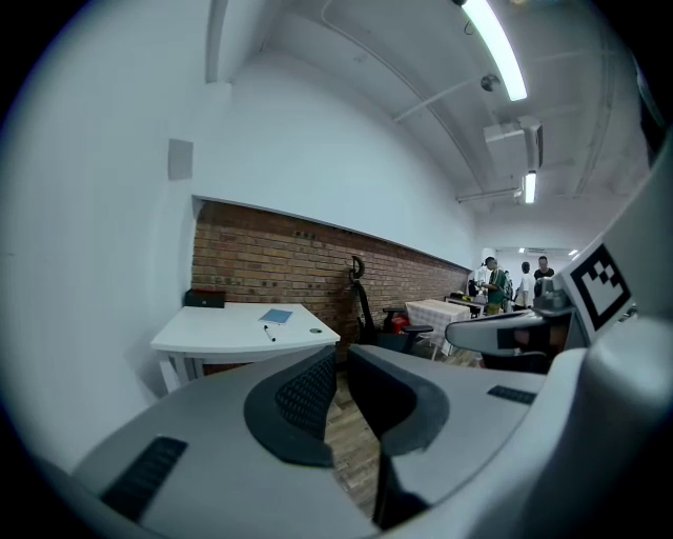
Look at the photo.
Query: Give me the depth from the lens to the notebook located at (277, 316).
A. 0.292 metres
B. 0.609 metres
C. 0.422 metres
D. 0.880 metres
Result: D
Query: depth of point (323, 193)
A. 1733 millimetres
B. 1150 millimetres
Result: B
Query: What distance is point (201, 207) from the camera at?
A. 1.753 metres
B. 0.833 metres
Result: B
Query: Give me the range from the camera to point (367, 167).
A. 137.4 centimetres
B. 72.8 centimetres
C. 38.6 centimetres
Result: A
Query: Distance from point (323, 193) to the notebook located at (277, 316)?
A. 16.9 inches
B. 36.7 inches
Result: B
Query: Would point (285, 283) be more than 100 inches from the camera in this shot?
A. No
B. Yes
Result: A
